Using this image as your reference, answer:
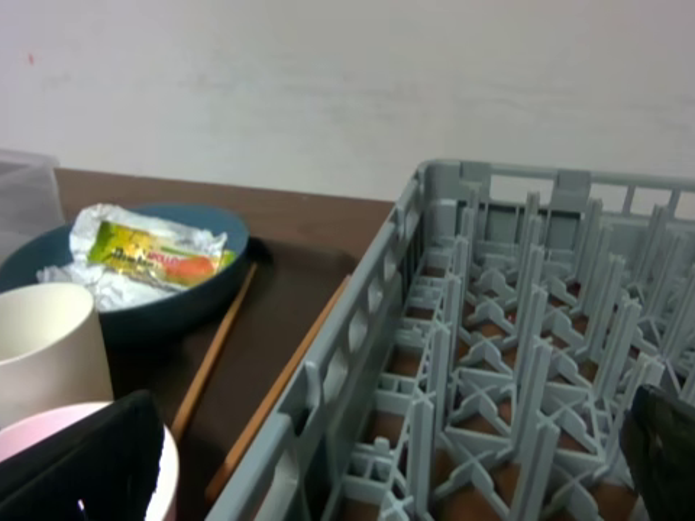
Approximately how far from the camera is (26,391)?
0.254 m

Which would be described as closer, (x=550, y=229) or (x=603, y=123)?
(x=550, y=229)

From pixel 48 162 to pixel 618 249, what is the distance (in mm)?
552

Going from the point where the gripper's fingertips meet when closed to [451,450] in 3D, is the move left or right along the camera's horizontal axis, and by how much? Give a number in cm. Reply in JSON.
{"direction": "right", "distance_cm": 5.2}

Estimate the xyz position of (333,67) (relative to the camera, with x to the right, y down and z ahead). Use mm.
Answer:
(-15, -237, 575)

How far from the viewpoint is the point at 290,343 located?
0.378 m

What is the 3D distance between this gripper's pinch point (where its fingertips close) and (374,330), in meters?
0.209

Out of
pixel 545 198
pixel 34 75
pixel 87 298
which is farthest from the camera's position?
pixel 34 75

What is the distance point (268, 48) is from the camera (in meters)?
0.591

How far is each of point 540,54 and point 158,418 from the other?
540 mm

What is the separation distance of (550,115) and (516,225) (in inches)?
6.18

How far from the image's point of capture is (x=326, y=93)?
59.2 cm

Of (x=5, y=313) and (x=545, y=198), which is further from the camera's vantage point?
(x=545, y=198)

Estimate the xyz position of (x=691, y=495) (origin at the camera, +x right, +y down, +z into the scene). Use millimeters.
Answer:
(53, 36, 68)

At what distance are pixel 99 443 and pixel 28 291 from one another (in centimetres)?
27.1

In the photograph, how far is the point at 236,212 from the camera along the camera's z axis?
0.607 m

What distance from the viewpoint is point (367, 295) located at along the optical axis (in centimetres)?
29.0

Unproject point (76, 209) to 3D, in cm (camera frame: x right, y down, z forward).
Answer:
(-34.6, -6.6, 62.8)

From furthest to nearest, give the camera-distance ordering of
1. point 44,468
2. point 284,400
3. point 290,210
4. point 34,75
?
point 34,75 > point 290,210 > point 284,400 > point 44,468

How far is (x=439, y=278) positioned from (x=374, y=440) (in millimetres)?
197

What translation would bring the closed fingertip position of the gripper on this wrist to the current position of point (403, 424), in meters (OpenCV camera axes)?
(0.029, 0.071, 0.205)

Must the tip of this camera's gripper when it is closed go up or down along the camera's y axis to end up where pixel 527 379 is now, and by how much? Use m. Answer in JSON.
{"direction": "down", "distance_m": 0.030}

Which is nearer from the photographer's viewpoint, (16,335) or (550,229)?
(16,335)

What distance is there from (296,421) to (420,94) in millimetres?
457

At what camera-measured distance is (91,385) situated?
0.282 meters

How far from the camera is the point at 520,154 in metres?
0.549

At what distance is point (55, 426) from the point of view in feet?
0.831
